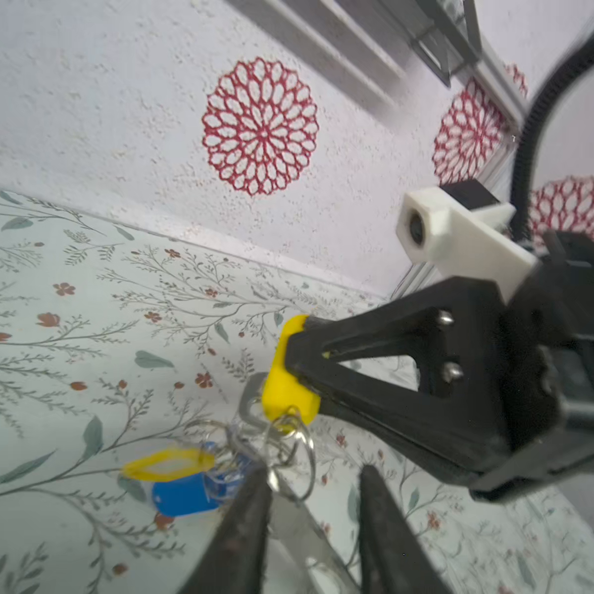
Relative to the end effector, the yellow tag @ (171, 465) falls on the left.
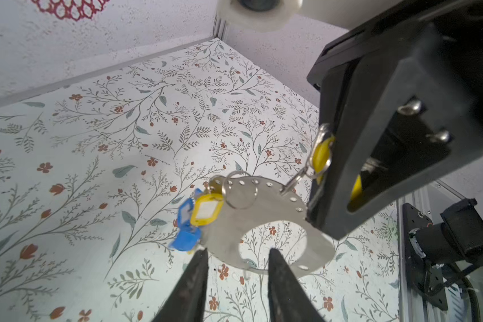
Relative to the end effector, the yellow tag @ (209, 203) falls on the left.
